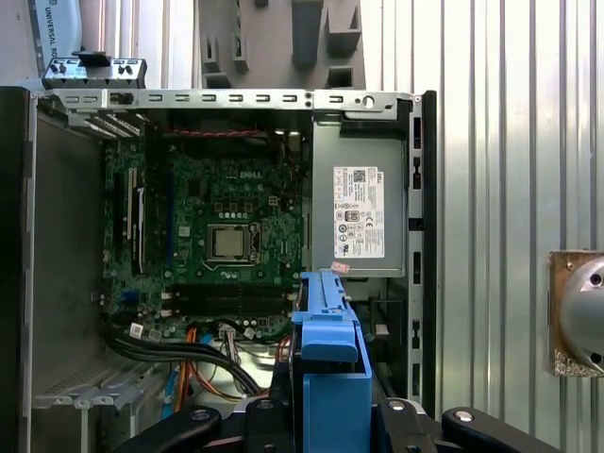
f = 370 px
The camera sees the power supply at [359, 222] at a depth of twelve inches.
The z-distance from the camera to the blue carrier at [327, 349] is four inches.
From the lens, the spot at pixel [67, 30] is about seventeen inches away.
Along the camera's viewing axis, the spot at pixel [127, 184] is eighteen inches out.
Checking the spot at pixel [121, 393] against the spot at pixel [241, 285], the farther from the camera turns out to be the spot at pixel [241, 285].
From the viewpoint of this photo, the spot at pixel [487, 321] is nineteen inches away.
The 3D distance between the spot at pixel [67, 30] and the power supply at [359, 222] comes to sixteen inches.
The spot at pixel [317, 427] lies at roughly four inches from the camera.
